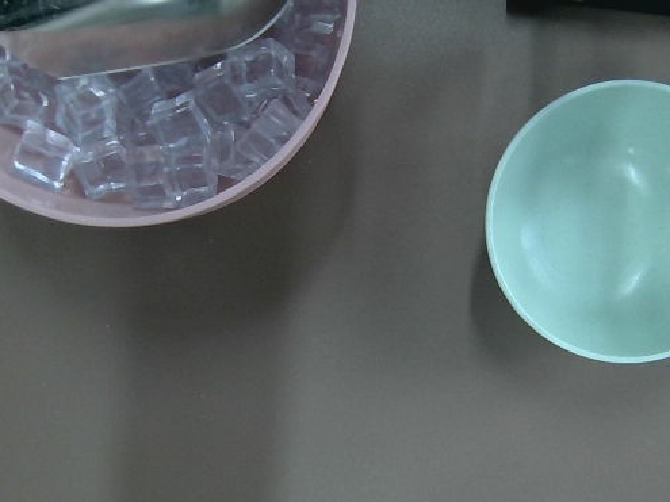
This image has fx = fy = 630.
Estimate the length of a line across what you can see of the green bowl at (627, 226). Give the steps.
Physical size ≈ 13.5 cm
Edges: (627, 80), (627, 361)
Size in the image = 361 - 80 = 281 px
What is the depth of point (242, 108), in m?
0.293
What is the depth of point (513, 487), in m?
0.358
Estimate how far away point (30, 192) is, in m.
0.280
